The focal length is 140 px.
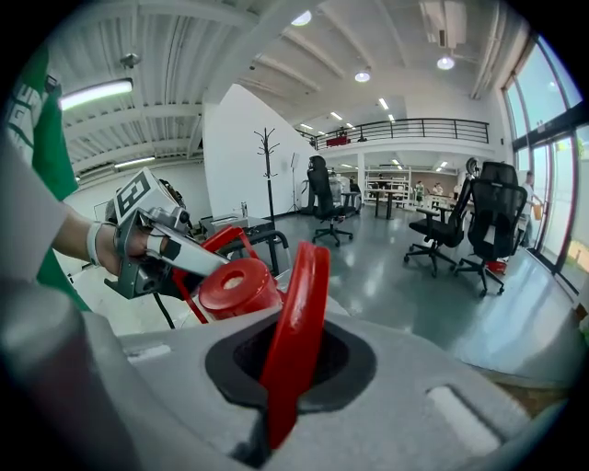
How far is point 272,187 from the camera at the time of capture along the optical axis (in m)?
3.473

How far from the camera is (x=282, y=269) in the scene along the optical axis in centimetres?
152.0

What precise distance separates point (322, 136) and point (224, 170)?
6.353 metres

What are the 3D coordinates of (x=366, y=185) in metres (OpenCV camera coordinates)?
(3.144, -2.392, 5.678)

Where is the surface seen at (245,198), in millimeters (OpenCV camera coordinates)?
(-1082, -834, 2736)

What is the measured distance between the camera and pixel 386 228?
8.299 ft

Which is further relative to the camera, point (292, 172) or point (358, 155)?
point (358, 155)

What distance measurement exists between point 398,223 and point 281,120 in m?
4.087

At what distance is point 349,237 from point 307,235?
69.9 cm

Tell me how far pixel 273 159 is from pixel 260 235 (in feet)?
10.495

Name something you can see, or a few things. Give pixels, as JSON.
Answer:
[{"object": "cap", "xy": [237, 288]}]

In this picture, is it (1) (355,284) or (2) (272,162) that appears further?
(2) (272,162)

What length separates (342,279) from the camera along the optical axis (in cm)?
123.4

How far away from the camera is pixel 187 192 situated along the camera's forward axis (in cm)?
388.1

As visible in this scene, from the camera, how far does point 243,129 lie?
228.9 centimetres

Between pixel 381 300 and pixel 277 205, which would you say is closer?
pixel 381 300

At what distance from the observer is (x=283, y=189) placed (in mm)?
3804

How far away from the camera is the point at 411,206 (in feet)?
14.878
